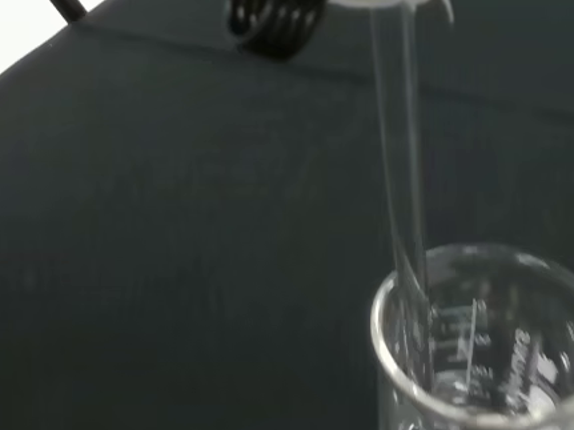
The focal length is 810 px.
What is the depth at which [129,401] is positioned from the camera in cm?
34.7

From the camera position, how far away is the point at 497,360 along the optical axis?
28.9 centimetres

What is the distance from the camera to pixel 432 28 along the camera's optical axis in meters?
0.56

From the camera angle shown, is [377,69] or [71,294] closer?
[71,294]

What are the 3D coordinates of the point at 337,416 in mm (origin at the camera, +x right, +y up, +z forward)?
(21, -82, 335)

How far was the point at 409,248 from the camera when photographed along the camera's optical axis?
0.40 metres

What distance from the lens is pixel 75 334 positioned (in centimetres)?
37.8

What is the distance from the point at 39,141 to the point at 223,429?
248 mm

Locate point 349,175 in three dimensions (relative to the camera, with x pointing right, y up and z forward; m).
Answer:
(0.034, 0.022, 0.451)

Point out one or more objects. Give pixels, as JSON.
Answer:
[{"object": "beaker", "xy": [489, 393]}, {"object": "glass rod", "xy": [402, 173]}]

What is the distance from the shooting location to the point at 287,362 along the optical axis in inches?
14.03

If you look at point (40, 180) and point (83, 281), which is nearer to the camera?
point (83, 281)

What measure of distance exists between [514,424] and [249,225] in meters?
0.23

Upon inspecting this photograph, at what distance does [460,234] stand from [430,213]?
21 mm

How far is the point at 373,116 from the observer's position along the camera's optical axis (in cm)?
49.1

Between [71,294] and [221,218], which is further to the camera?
[221,218]

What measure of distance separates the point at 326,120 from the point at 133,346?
0.20 metres

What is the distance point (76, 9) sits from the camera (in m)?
0.63
